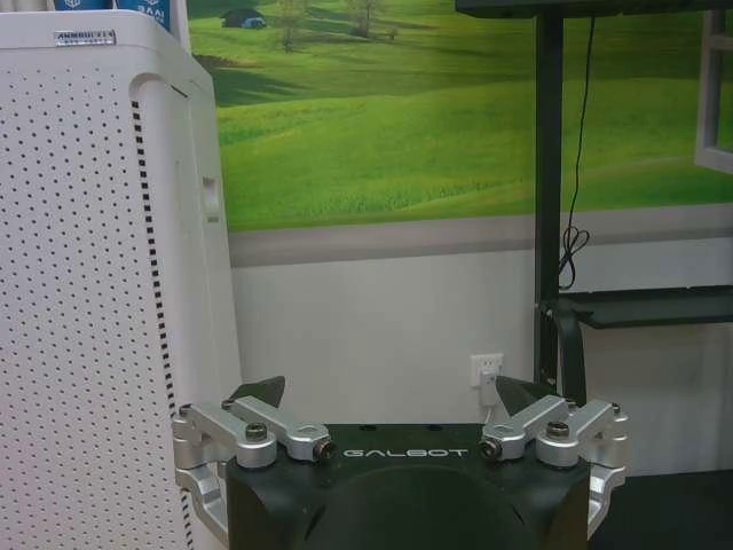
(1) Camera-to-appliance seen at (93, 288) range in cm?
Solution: 58.0cm
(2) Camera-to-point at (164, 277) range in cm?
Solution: 59.3cm
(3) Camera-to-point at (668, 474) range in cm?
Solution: 119.0cm
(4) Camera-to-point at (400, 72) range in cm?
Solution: 102.4cm
